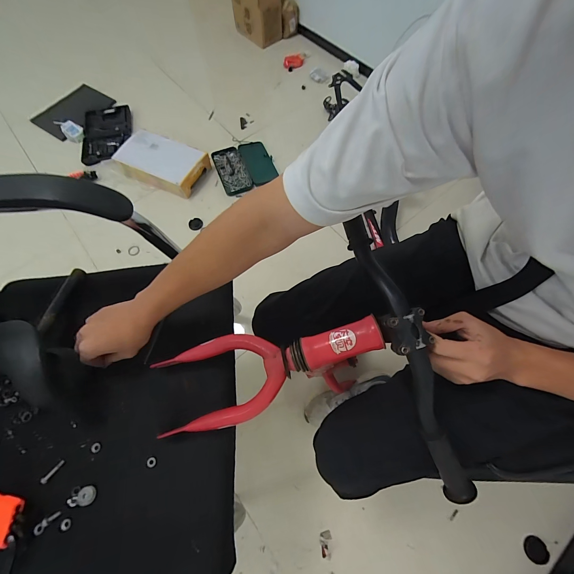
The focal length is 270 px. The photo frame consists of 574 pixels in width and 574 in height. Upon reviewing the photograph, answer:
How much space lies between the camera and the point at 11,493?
367mm

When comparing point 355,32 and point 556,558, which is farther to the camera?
point 355,32

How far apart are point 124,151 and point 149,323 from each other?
3.427 feet

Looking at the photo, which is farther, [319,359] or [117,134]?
[117,134]

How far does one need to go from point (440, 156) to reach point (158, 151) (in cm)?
124.9

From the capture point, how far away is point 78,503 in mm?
372

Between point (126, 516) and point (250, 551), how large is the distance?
52.2 cm

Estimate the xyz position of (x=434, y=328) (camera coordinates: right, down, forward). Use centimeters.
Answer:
(18.7, 5.2, 34.7)

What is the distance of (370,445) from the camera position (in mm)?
360

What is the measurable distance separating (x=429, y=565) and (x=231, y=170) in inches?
57.02

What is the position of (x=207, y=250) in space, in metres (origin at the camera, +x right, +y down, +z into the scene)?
(-0.090, -0.042, 0.310)

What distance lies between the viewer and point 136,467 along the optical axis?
15.30 inches

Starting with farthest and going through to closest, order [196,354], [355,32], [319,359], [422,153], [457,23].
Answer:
[355,32]
[196,354]
[319,359]
[422,153]
[457,23]

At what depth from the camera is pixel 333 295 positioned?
441mm

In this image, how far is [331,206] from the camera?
0.244 meters

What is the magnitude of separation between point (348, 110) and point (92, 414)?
517 mm

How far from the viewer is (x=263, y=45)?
152.5 centimetres

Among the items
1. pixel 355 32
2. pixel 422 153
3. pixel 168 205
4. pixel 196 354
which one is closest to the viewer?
pixel 422 153

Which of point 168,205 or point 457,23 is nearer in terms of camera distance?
point 457,23

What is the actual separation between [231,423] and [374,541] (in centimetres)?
66.4

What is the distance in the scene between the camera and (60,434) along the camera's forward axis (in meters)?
0.409

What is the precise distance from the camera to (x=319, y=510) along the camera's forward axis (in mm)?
747

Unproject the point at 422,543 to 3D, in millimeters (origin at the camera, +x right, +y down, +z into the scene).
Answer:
(354, 672, 720)
